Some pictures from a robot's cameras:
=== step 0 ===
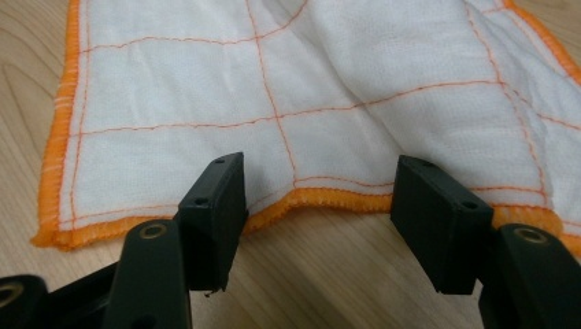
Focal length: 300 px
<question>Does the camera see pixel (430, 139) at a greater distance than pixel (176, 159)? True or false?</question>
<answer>false</answer>
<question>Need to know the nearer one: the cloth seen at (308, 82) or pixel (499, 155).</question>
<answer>Comparing the cloth seen at (308, 82) with pixel (499, 155), the nearer to the camera is pixel (499, 155).</answer>
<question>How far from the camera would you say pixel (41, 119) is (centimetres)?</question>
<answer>From the viewpoint of this photo, pixel (41, 119) is 12.4 centimeters away.</answer>
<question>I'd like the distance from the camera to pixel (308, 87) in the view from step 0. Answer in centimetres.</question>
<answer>The z-distance from the camera to pixel (308, 87) in the view from step 0 is 11.4 centimeters.</answer>
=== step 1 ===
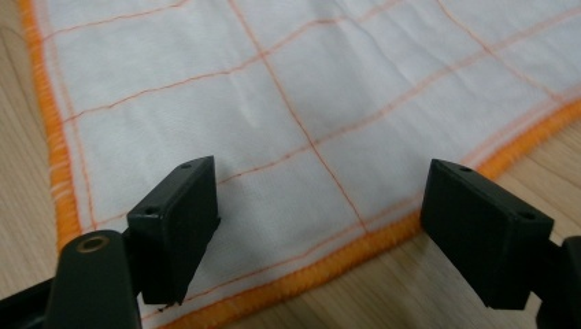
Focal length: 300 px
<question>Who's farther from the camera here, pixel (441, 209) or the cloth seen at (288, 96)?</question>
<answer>Of pixel (441, 209) and the cloth seen at (288, 96), the one sitting further away is the cloth seen at (288, 96).</answer>
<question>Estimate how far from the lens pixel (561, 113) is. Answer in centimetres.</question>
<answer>In camera coordinates, pixel (561, 113) has a depth of 12.4 centimeters.</answer>
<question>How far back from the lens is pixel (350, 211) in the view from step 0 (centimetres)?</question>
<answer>Looking through the camera, pixel (350, 211) in the view from step 0 is about 10.9 centimeters away.</answer>
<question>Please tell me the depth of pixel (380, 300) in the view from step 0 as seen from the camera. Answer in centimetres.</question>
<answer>In camera coordinates, pixel (380, 300) in the view from step 0 has a depth of 9.7 centimeters.</answer>
